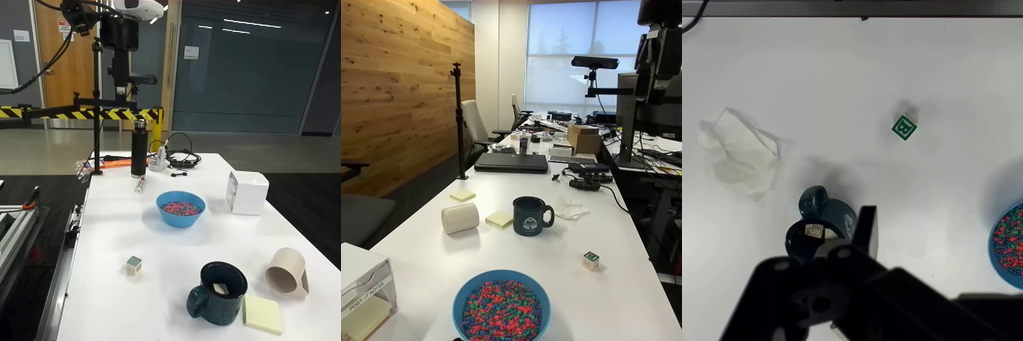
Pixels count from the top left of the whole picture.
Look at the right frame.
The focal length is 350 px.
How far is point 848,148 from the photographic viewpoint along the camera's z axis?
1.981 ft

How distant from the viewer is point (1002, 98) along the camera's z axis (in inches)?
20.10

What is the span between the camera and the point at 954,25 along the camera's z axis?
49.6 centimetres

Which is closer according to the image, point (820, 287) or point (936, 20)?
point (820, 287)

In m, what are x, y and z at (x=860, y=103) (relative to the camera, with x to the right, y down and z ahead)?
(0.014, -0.109, 0.572)

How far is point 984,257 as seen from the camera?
0.609 m

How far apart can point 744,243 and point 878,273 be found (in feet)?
2.216

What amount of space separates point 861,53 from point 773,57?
0.143 m

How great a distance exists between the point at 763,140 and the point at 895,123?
23.9 cm

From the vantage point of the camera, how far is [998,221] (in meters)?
0.540

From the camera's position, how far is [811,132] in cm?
61.0

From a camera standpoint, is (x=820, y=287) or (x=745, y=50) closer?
(x=820, y=287)

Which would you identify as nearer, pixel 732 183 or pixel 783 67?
pixel 783 67

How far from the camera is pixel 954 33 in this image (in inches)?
19.65

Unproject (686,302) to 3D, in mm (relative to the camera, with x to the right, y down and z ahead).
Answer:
(-357, 289, 823)

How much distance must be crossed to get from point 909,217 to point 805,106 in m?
0.264

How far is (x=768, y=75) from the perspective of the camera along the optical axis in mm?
595
